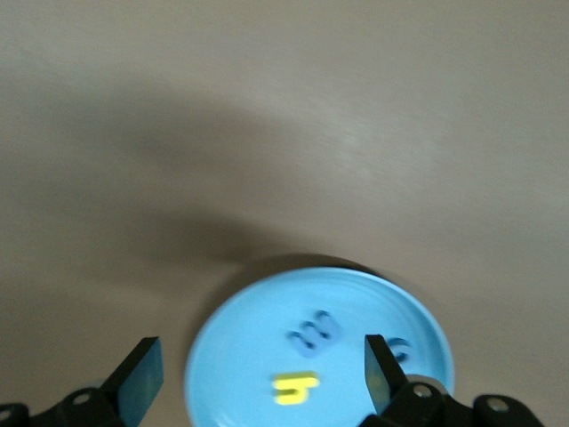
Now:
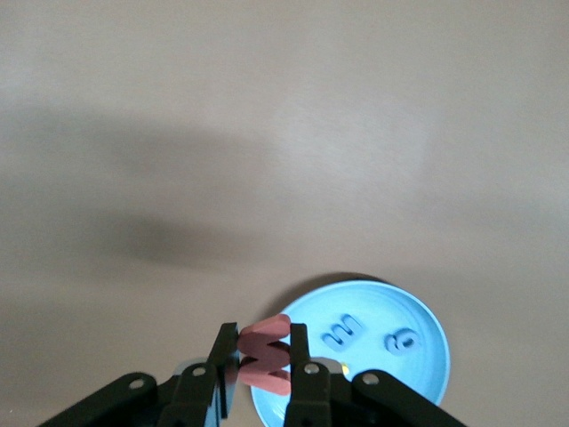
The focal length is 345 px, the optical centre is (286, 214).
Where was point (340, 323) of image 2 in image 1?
[314, 321]
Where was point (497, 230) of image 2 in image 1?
[540, 226]
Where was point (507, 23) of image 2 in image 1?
out of view
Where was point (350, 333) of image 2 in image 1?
[326, 335]
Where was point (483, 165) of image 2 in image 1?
[533, 133]
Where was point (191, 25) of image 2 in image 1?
out of view
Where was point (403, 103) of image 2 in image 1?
[433, 32]
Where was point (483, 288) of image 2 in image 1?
[509, 300]
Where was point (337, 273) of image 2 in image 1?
[317, 256]
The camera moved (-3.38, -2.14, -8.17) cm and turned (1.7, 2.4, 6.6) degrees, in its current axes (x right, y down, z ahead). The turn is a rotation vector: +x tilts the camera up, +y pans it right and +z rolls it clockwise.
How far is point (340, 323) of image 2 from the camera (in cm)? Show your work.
Same point in image 1: (314, 321)
Lens distortion: small
With the camera's turn undone = (314, 321) rotated by (-1.7, -2.4, -6.6) degrees = (312, 329)
Parallax in x = 312 - 340 = -28 px
Pixels from centre = 312 - 286 = 26 px
Depth = (focal length * move right - pixels from centre * move ahead) / parallax = (345 * (-3.38) - 26 * (-8.17)) / (-28) = (-1166.1 - (-212.42)) / (-28) = -953.68 / (-28) = 34.1 cm
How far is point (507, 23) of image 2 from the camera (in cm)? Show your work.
Same point in image 1: out of view, so can't triangulate
Depth by eye ~ 30.8 cm
